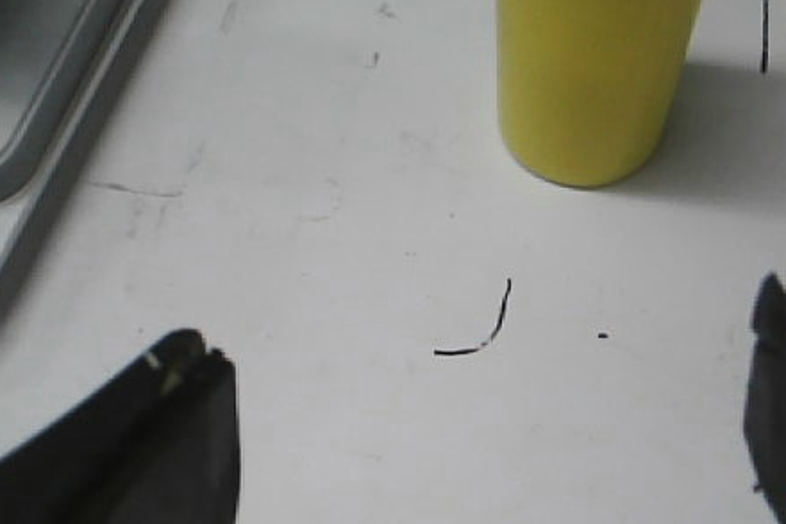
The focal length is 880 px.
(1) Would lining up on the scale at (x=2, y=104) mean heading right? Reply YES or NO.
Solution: NO
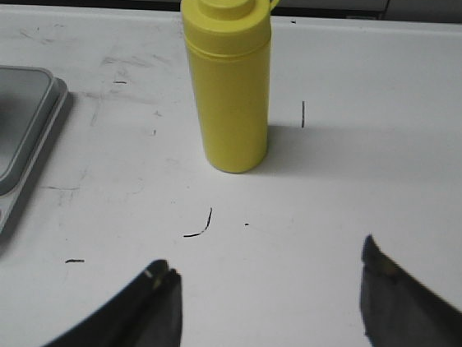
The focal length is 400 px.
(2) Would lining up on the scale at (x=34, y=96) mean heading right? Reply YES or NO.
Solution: NO
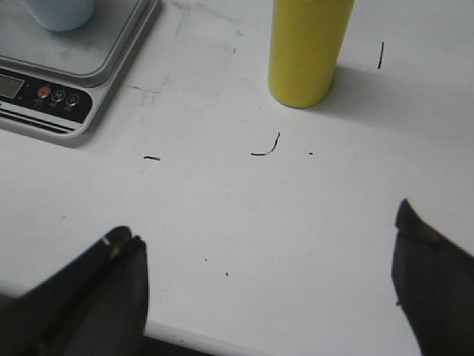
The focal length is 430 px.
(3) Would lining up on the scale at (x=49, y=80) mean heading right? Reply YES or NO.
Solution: NO
